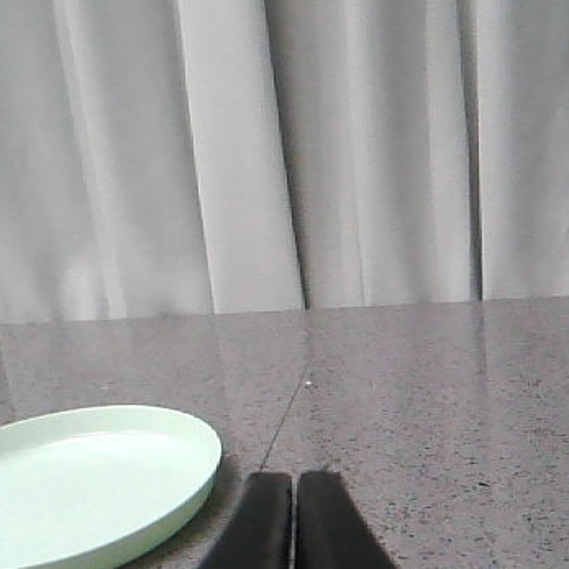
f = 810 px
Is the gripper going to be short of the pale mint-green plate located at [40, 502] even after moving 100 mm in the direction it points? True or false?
True.
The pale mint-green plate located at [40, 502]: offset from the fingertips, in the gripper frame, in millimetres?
137 mm left; 182 mm down; 284 mm forward.
